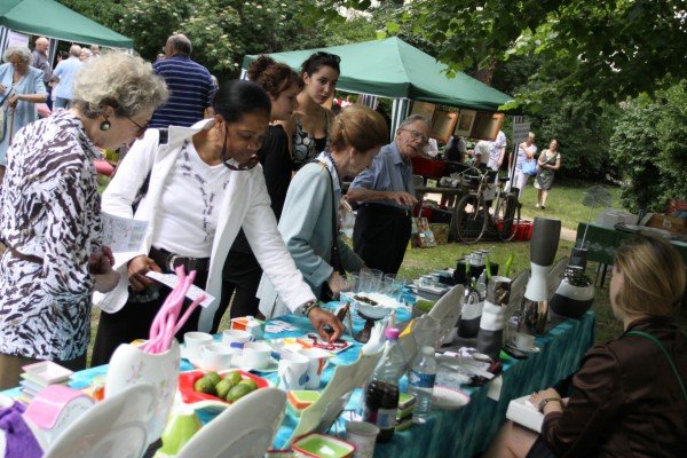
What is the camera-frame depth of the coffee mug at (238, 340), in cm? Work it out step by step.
Edge pixels: (221, 338), (251, 338)
Real size across the view: about 9.2 cm
Size in pixels = 251 - 221 = 30 px
Focal length: about 730 px
Depth = focal length * real size / size in pixels = 730 * 9.2 / 30 = 223.9 cm
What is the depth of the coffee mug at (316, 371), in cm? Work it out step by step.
Edge pixels: (315, 347), (315, 389)
Real size across the view: about 12.0 cm
Size in pixels = 389 - 347 = 42 px
Depth = focal length * real size / size in pixels = 730 * 12.0 / 42 = 208.6 cm
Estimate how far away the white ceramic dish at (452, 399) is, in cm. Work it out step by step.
Edge pixels: (432, 393), (469, 401)
Real size across the view: about 11.9 cm
Size in pixels = sqrt((469 - 432)^2 + (401 - 393)^2) = 38 px
Depth = focal length * real size / size in pixels = 730 * 11.9 / 38 = 228.6 cm
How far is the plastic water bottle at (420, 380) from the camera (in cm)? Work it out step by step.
Edge pixels: (426, 346), (417, 423)
Real size across the view: about 23.0 cm
Size in pixels = sqrt((426 - 417)^2 + (423 - 346)^2) = 78 px
Depth = focal length * real size / size in pixels = 730 * 23.0 / 78 = 215.3 cm
